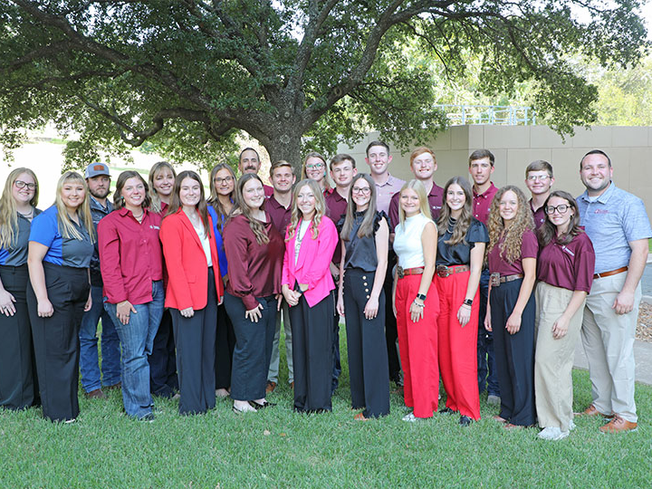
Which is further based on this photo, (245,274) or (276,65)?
(276,65)

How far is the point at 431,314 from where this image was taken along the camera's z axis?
16.2ft

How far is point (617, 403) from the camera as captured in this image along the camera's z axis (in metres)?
4.79

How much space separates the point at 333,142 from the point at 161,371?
12.0 m

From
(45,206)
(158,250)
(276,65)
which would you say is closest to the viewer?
(158,250)

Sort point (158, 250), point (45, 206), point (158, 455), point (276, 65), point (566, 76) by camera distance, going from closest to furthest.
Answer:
point (158, 455) < point (158, 250) < point (276, 65) < point (566, 76) < point (45, 206)

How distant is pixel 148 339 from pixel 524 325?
3.12 m

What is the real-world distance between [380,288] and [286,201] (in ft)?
4.53

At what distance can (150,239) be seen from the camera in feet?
15.9

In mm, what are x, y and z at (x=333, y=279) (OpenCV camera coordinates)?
(70, 322, 5433)

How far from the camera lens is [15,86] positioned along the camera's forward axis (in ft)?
42.1

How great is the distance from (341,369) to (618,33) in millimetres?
9843

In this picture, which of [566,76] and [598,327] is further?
[566,76]

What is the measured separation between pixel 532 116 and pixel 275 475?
73.0ft

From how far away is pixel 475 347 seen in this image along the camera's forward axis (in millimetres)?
4947

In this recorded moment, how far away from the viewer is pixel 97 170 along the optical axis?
5.60 m

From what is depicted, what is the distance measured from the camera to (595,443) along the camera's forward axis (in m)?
4.43

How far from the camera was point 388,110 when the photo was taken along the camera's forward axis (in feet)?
48.8

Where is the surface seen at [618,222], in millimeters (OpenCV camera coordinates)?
(2340, -177, 4751)

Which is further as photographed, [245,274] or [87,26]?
[87,26]

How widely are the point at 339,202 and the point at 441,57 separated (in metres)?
11.4

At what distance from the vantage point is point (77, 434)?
447cm

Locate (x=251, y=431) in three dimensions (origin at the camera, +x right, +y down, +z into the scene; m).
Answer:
(-0.59, 1.48, 4.62)
